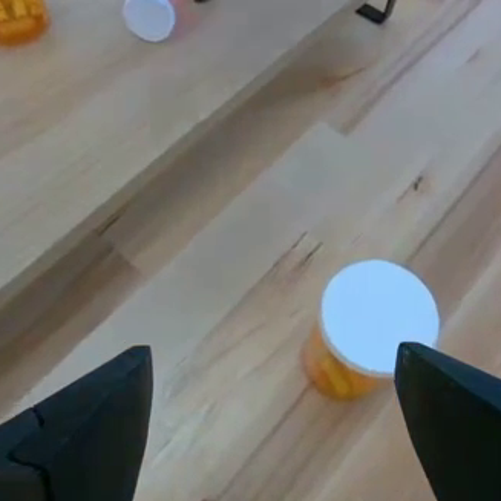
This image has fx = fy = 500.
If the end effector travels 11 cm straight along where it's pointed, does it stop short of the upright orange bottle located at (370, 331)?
no
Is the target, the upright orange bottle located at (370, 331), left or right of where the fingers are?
right
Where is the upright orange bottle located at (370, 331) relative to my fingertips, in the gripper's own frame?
right by 4.2 cm, down by 2.5 cm and forward by 7.0 cm
